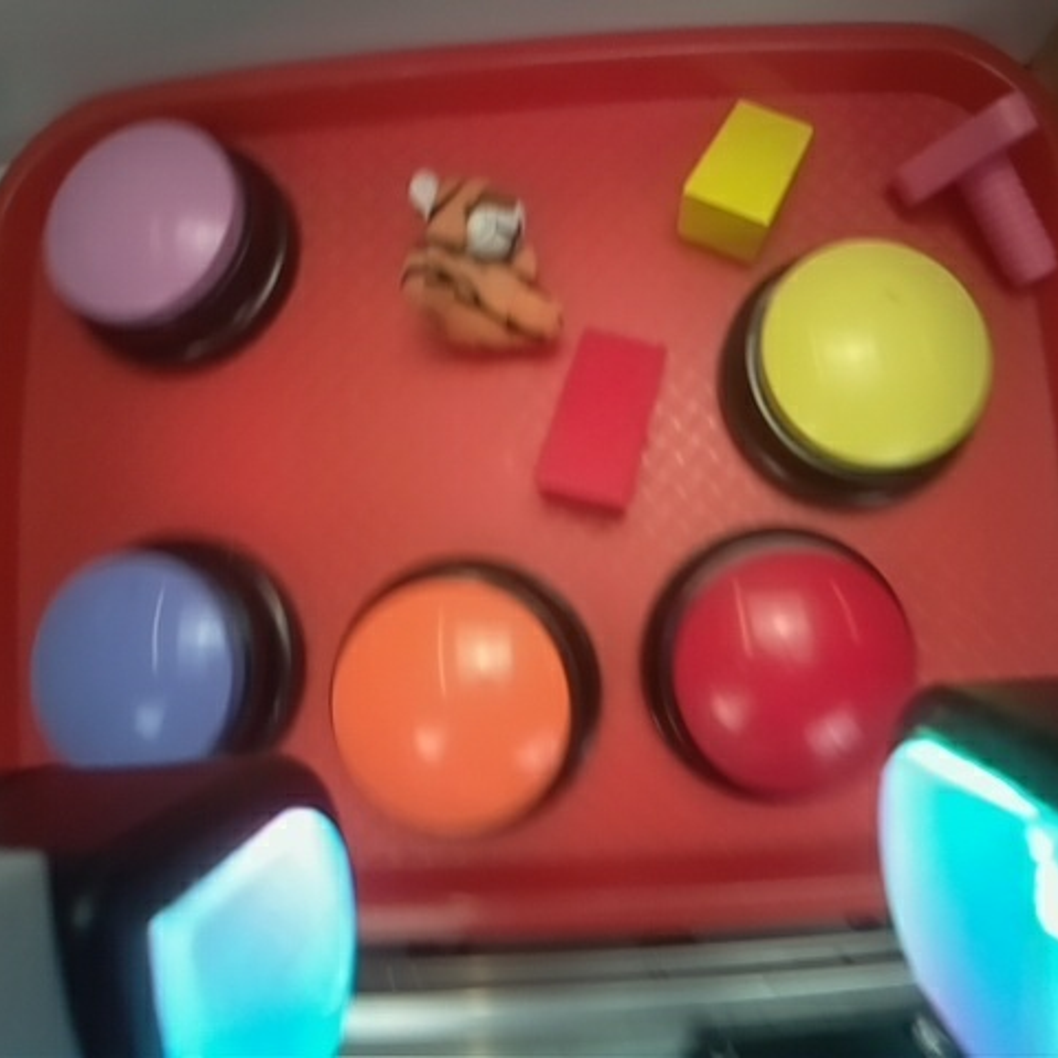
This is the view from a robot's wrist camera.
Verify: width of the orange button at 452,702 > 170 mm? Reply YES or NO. NO
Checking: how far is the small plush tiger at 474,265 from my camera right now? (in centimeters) 22.5 cm
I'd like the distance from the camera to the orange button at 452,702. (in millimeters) 212 mm
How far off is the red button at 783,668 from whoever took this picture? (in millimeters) 211 mm
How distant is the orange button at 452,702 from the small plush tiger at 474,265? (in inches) 5.3 in
